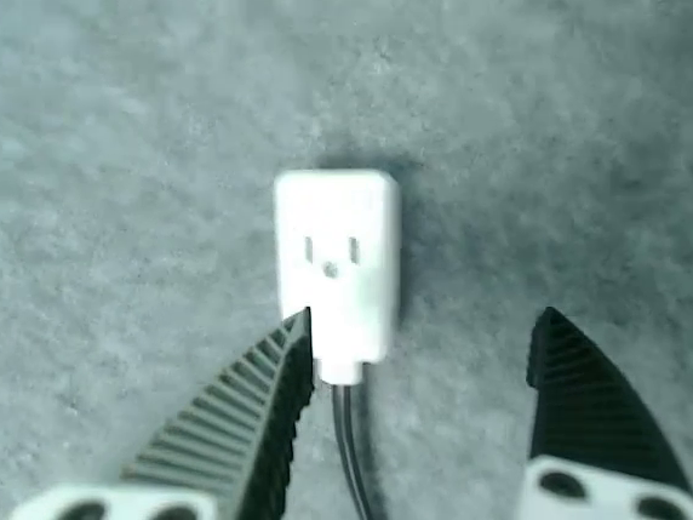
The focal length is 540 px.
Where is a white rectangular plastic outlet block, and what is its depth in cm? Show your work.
Pixel: (337, 216)
Edge pixels: (338, 170), (338, 383)
Apparent span = 383 - 170 = 213 px
Real span ≈ 5.9 cm
Depth = focal length × real span / apparent span = 540 × 5.9 / 213 = 15.0 cm
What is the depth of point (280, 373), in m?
0.100
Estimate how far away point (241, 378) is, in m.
0.098
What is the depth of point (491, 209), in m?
0.143
